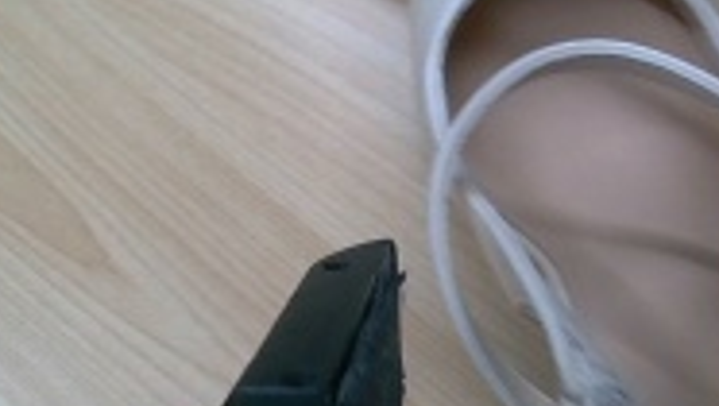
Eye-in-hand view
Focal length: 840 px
**Are the camera and the spot at (566,110) more than 20 inches apart?**
no

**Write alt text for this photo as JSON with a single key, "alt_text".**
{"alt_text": "Blurry close-up of a dark gripper tip above a light wood-grain surface, with a looped white strand and a smooth beige area on the right."}

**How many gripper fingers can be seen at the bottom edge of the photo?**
There is one gripper finger in view.

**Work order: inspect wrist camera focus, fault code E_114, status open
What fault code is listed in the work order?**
E_114

**Determine whether the spot at pixel (431,315) is positioned farther from the camera than the spot at pixel (191,110).**
no

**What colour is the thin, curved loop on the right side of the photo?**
White

**Tell me how far into the scene the spot at pixel (407,152) sits, measured from the camera.**
It's about 8.6 inches away.

**depth of the spot at pixel (226,288)**
8.5 inches.

